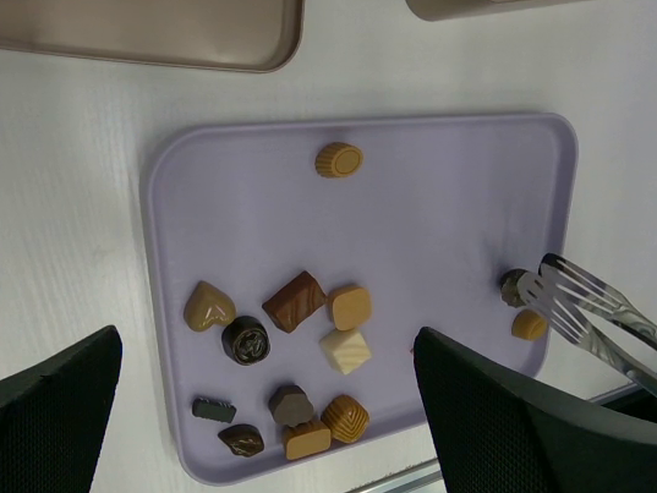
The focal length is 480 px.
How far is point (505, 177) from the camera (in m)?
0.337
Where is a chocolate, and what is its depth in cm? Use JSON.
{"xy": [295, 300], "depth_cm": 28.3}
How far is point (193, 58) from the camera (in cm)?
23.8
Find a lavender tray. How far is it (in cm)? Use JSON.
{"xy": [436, 192], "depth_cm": 31.7}
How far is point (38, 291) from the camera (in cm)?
24.2
